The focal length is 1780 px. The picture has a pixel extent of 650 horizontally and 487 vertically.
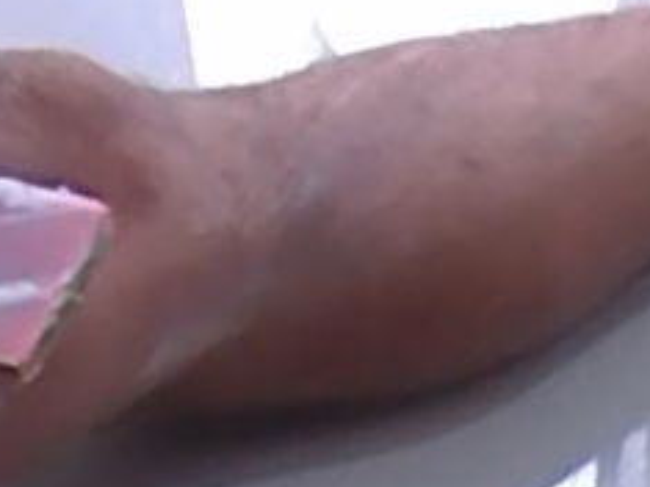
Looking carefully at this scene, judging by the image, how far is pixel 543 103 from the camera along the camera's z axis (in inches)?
25.64

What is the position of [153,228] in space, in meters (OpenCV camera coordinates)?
(-0.057, -0.005, 0.592)

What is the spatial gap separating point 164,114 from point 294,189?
53 millimetres

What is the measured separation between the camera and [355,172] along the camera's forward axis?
2.072ft

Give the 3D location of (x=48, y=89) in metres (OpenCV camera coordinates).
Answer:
(-0.093, -0.051, 0.604)

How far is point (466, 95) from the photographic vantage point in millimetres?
657

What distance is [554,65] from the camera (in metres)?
0.673

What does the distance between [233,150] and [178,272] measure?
0.058 metres

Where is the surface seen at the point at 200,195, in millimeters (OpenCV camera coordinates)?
(-42, -16, 604)

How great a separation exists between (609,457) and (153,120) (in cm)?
20.7

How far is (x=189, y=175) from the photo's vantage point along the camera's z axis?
1.995ft

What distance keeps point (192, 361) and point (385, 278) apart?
0.072 metres

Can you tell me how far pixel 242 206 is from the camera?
610mm

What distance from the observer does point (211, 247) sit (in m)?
0.596

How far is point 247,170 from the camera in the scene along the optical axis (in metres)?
0.620

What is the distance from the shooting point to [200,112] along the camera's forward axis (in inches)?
25.22
